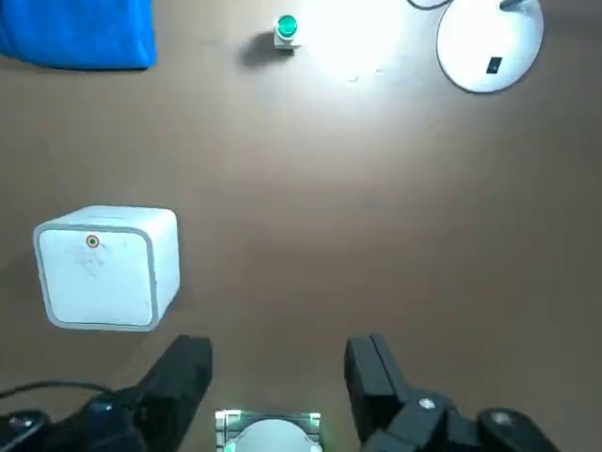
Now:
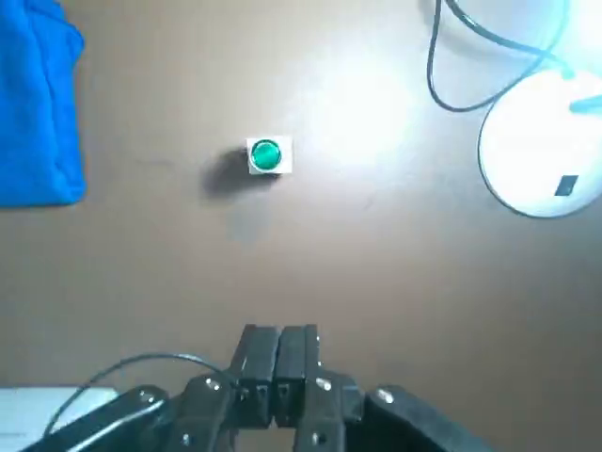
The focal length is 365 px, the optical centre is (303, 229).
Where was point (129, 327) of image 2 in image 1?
[183, 164]
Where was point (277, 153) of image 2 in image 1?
[295, 27]
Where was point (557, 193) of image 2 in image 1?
[487, 71]
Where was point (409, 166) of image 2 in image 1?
[386, 50]
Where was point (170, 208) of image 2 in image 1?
[215, 75]
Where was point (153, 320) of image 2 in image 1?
[201, 160]
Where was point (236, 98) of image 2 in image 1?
out of view
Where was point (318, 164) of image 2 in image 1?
[321, 46]
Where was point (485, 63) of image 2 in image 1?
out of view
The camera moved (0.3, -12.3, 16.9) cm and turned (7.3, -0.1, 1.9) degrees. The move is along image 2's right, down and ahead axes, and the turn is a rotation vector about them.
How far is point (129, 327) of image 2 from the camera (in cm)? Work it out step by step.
Match in image 1: (183, 164)
Lens distortion: small
Corrected for the turn = (183, 164) rotated by (-7.3, 0.1, -1.9) degrees = (184, 215)
Disparity in y = 215 − 327 = -112 px
Pixels from centre = 215 − 229 = -14 px
Depth = (focal length × move down − pixels from centre × move ahead) ÷ disparity = (365 × (-12.3) − (-14) × 16.9) ÷ (-112) = (-4489.5 − (-236.6)) ÷ (-112) = -4252.9 ÷ (-112) = 38.0 cm
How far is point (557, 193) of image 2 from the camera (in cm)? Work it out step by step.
Match in image 1: (487, 71)
Lens distortion: small
Corrected for the turn = (487, 71) rotated by (-7.3, 0.1, -1.9) degrees = (475, 118)
Disparity in x = 475 − 557 = -82 px
Pixels from centre = 475 − 303 = 172 px
Depth = (focal length × move right − pixels from centre × move ahead) ÷ disparity = (365 × 0.3 − 172 × 16.9) ÷ (-82) = (109.5 − 2906.8) ÷ (-82) = -2797.3 ÷ (-82) = 34.1 cm
